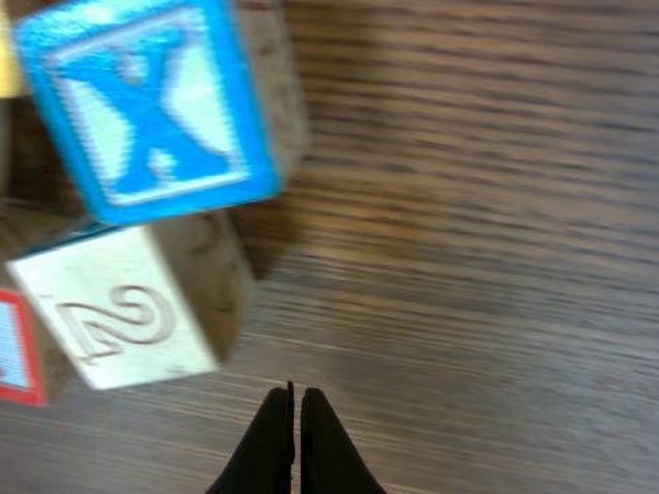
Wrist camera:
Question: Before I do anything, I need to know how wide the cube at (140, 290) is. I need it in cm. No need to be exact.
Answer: Approx. 4 centimetres.

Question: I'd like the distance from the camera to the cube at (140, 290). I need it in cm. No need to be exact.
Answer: Approx. 7 centimetres.

